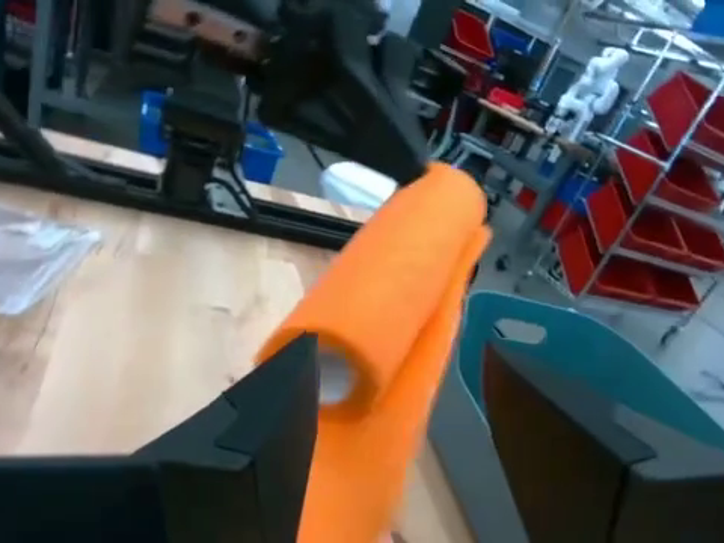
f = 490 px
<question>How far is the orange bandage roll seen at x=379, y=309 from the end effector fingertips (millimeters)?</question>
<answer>I'd put it at 21 mm.</answer>
